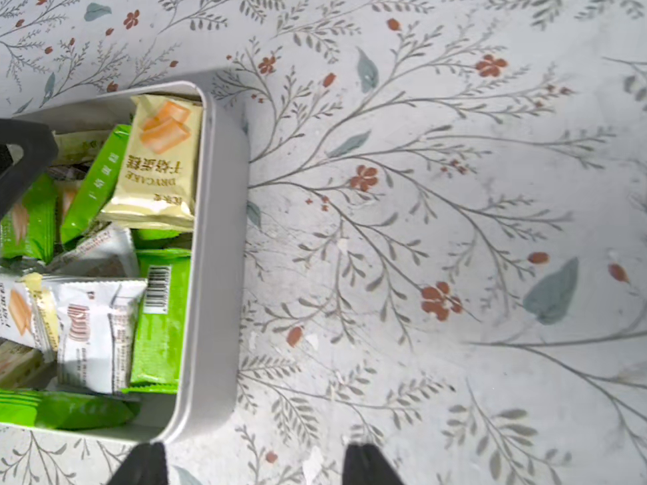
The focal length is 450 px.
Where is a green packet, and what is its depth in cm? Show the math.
Position in the image: (93, 195)
Edge pixels: (66, 244), (130, 127)
Size in pixels = sqrt((130 - 66)^2 + (244 - 127)^2) = 133 px
Real size: about 7.6 cm
Depth = focal length * real size / size in pixels = 450 * 7.6 / 133 = 25.7 cm
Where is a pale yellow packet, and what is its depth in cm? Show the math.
Position in the image: (151, 201)
Edge pixels: (145, 228), (155, 95)
Size in pixels = sqrt((155 - 145)^2 + (228 - 95)^2) = 133 px
Real size: about 7.4 cm
Depth = focal length * real size / size in pixels = 450 * 7.4 / 133 = 25.0 cm
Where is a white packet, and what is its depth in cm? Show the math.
Position in the image: (98, 307)
Edge pixels: (90, 389), (94, 280)
Size in pixels = sqrt((94 - 90)^2 + (389 - 280)^2) = 109 px
Real size: about 6.3 cm
Depth = focal length * real size / size in pixels = 450 * 6.3 / 109 = 26.0 cm
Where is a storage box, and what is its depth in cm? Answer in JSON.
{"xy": [182, 414], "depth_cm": 21.1}
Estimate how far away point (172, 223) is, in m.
0.252
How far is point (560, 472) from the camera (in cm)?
19.5
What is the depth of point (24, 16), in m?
0.456
